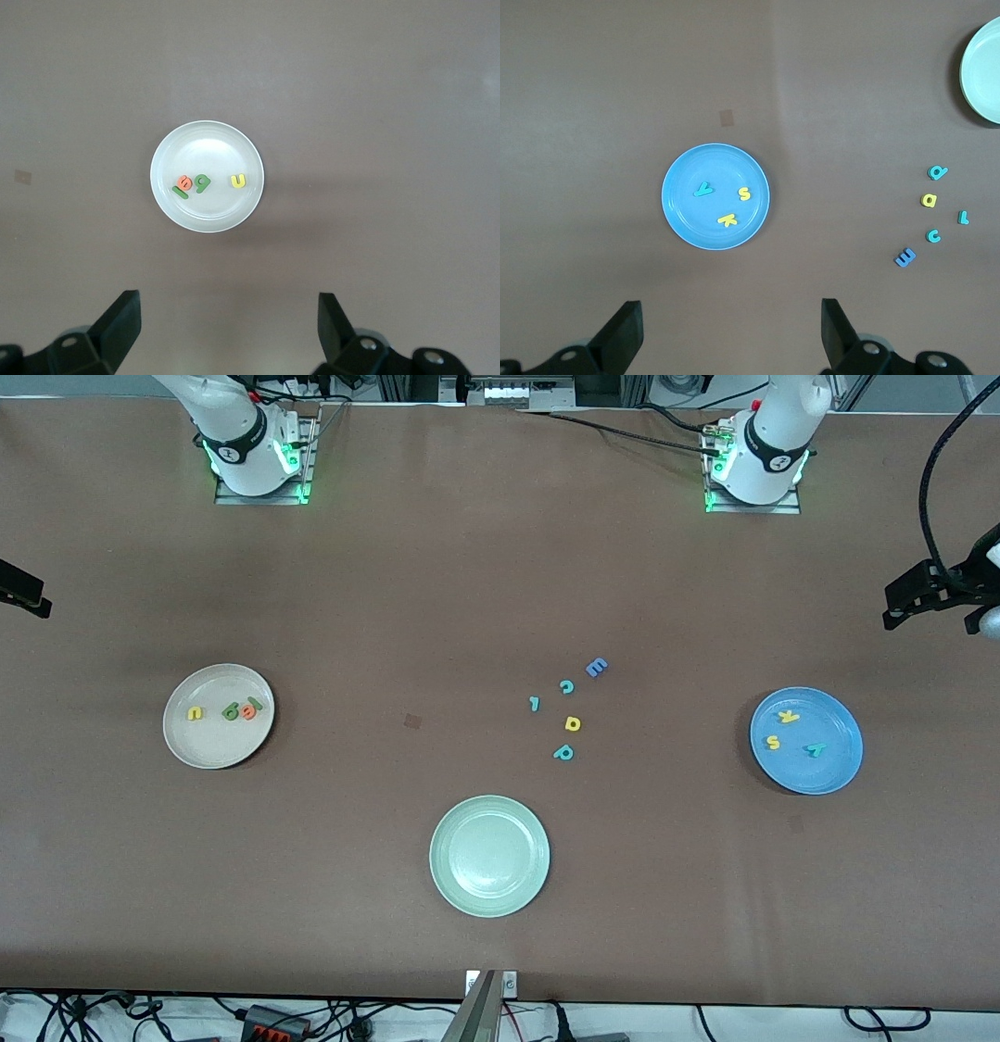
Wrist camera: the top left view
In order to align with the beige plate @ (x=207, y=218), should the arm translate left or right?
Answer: It's left for the beige plate @ (x=207, y=218).
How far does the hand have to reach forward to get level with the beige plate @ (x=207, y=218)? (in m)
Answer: About 0.387m along the axis.
